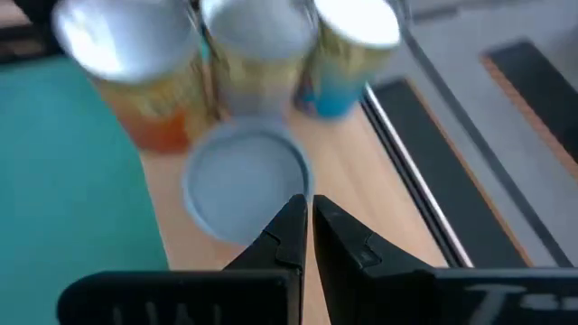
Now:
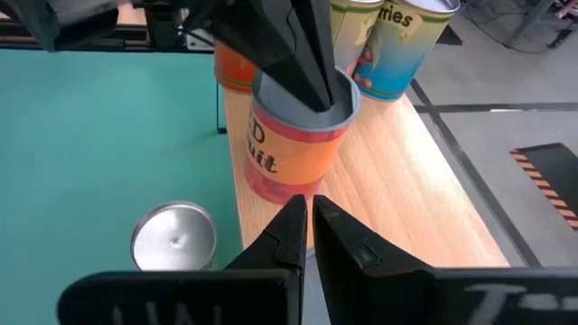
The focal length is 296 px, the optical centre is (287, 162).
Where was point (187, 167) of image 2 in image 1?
[134, 202]
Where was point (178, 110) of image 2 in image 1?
[108, 130]
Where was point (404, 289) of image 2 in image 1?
on the gripper
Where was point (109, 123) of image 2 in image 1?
[29, 165]
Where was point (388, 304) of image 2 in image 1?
on the gripper
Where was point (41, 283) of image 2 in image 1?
out of view
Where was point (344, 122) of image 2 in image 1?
moved
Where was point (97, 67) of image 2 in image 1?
out of view
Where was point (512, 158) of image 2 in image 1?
[483, 68]
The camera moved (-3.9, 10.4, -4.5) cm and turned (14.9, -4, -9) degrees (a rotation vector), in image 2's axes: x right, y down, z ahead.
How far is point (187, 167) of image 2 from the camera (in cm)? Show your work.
In image 1: (134, 202)
Lens distortion: small
Corrected for the turn = (134, 202) rotated by (-14.9, 4, 9) degrees = (141, 258)
Shift in y = 258 - 167 = 91 px
Pixels from centre = 258 - 162 = 96 px
Depth = (focal length * move down - pixels from centre * move ahead) / shift = (296 * 10.4 - 96 * (-4.5)) / 91 = (3078.4 - (-432)) / 91 = 3510.4 / 91 = 38.6 cm
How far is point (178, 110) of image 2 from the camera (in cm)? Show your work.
In image 1: (108, 130)
Lens distortion: small
Corrected for the turn = (108, 130) rotated by (-14.9, 4, 9) degrees = (137, 182)
Shift in y = 182 - 110 = 72 px
Pixels from centre = 182 - 162 = 20 px
Depth = (focal length * move down - pixels from centre * move ahead) / shift = (296 * 10.4 - 20 * (-4.5)) / 72 = (3078.4 - (-90)) / 72 = 3168.4 / 72 = 44.0 cm
